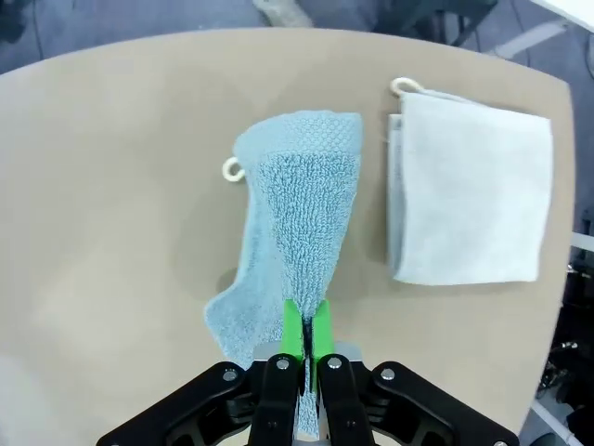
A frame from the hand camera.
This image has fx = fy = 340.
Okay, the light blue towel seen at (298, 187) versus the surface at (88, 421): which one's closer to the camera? Should be the light blue towel seen at (298, 187).
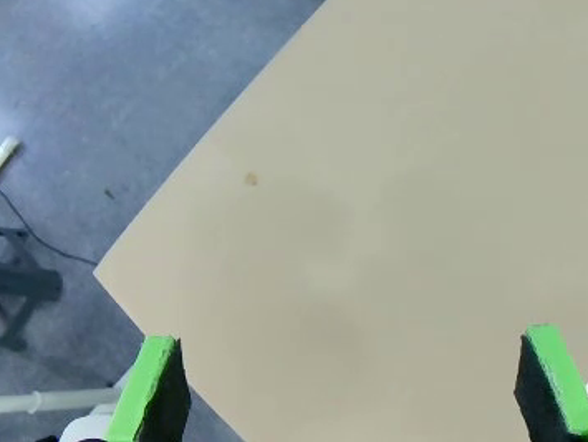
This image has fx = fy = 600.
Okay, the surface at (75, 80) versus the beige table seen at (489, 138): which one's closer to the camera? Should be the beige table seen at (489, 138).
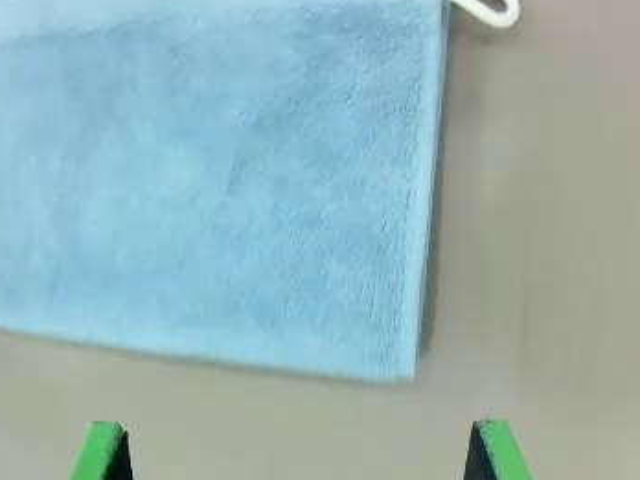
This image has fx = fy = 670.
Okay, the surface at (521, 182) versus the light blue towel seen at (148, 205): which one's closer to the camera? Should be the surface at (521, 182).
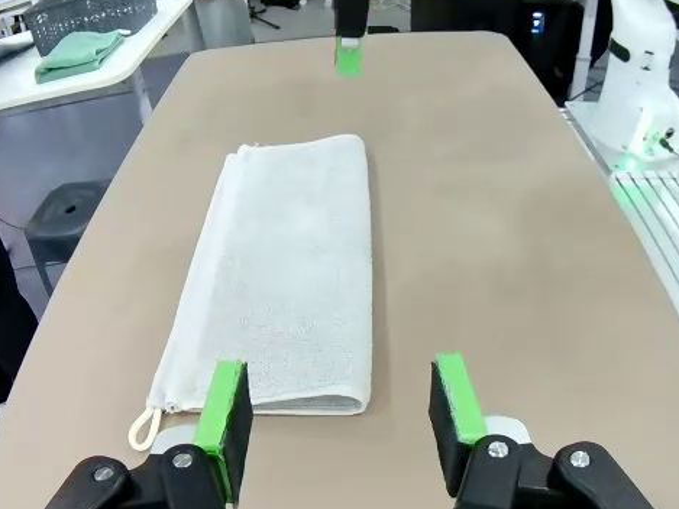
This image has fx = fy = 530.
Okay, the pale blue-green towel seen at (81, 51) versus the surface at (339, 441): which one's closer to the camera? Should be the surface at (339, 441).
